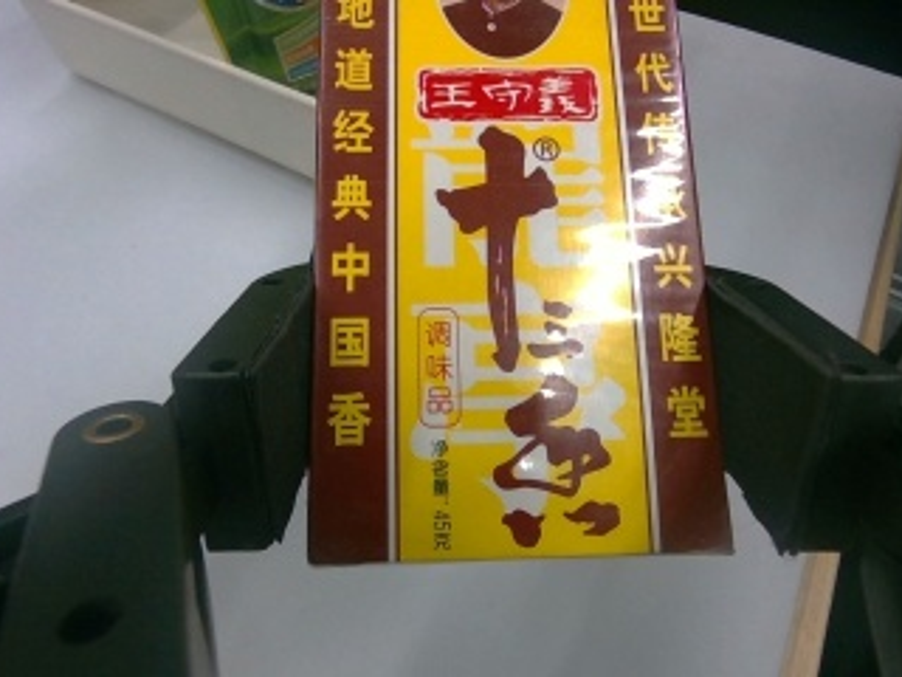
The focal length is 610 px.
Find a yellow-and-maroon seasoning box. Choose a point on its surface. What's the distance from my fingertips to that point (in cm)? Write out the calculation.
Where the fingertips would meet: pixel (494, 312), depth ≈ 10.8 cm
Yellow-and-maroon seasoning box: pixel (514, 441), depth ≈ 8.0 cm
Ahead = object depth − fingertip depth = 8.0 − 10.8 = -2.8 cm
Right of the fingertips ≈ 0.1 cm
Down from the fingertips ≈ 1.8 cm
Straight-line distance = √(ahead² + right² + down²) = √((-2.8)² + 0.1² + 1.8²) = 3.3 cm
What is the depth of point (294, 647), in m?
0.158
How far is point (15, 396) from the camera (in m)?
0.198
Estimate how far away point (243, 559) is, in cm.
17.0
